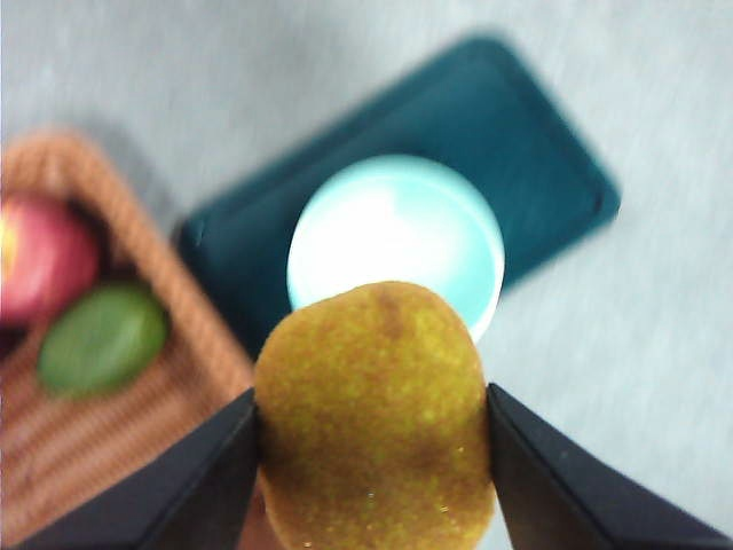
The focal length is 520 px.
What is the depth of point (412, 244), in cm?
33.8
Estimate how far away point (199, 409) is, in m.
0.336
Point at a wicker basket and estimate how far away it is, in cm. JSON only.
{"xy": [67, 449], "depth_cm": 33.4}
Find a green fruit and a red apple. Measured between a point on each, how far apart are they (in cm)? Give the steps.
Green fruit: at (108, 337), depth: about 28.9 cm
Red apple: at (49, 246), depth: about 27.9 cm
Offset across the image: about 5.6 cm
Depth offset = 28.9 - 27.9 = 1.0 cm
Distance = sqrt(offset across the image^2 + depth offset^2) = sqrt(5.6^2 + 1.0^2) = 5.7 cm
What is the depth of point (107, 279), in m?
0.311
